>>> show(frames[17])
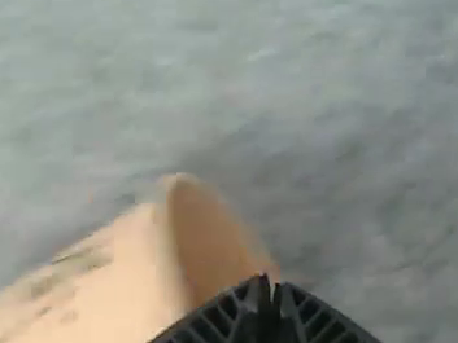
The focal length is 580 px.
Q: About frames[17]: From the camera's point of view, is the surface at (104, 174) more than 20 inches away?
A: Nope
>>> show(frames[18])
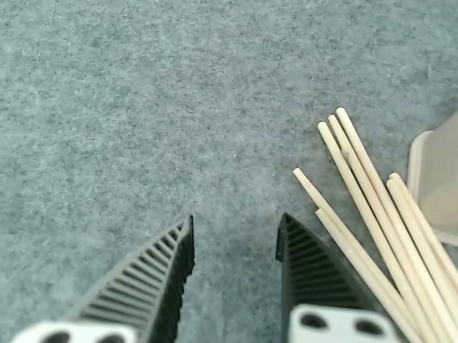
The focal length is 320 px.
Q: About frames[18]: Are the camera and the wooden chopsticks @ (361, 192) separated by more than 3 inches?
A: Yep
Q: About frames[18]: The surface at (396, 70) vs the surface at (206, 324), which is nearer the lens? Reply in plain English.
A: Weighing the surface at (396, 70) against the surface at (206, 324) for camera distance, the nearer is the surface at (206, 324).
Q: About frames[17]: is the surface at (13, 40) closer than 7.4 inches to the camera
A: Nope
